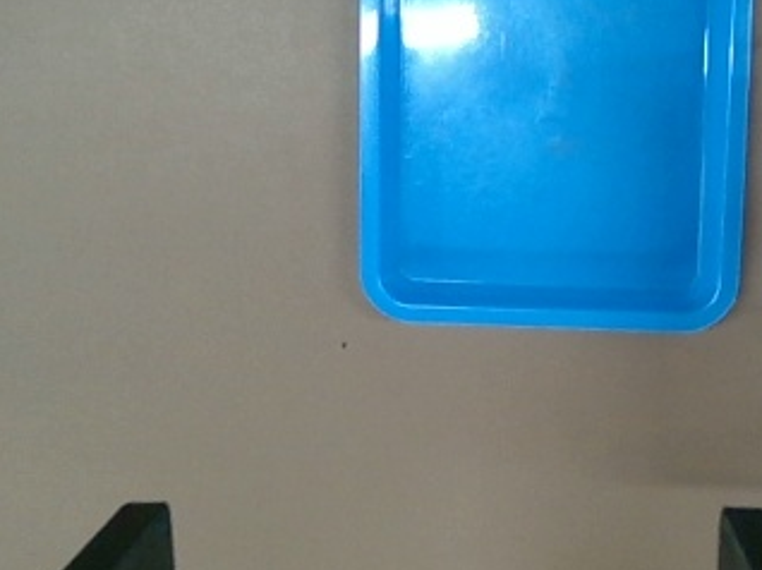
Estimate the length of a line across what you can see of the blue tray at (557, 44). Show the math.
Real size: about 26.7 cm
Edge pixels: (361, 77), (749, 85)
Size in pixels = sqrt((749 - 361)^2 + (85 - 77)^2) = 388 px
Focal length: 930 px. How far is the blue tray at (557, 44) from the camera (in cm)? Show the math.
Depth = focal length * real size / size in pixels = 930 * 26.7 / 388 = 64.0 cm
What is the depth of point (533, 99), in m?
0.66
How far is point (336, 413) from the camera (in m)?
0.70
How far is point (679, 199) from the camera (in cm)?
66.5
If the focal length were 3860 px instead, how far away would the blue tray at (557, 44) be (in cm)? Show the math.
Depth = focal length * real size / size in pixels = 3860 * 26.7 / 388 = 265.6 cm
